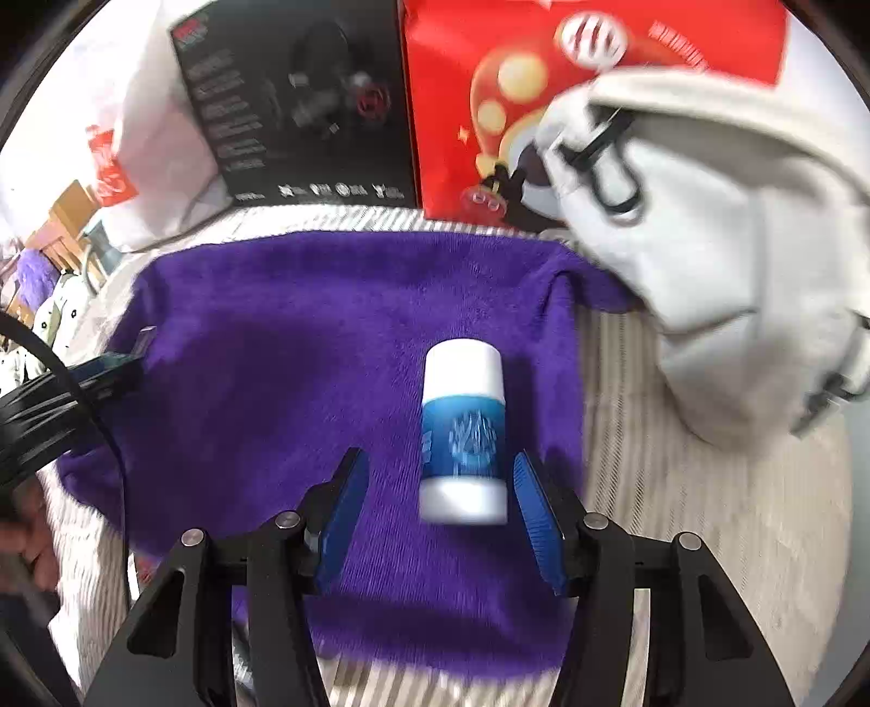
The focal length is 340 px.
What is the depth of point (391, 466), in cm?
15.5
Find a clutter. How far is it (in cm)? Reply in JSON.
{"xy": [312, 101], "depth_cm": 17.2}
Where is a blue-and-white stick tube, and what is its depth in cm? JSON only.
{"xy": [463, 487], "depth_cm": 11.7}
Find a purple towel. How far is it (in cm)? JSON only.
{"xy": [288, 349], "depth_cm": 18.9}
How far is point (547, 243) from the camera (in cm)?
17.1
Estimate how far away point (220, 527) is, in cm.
14.0
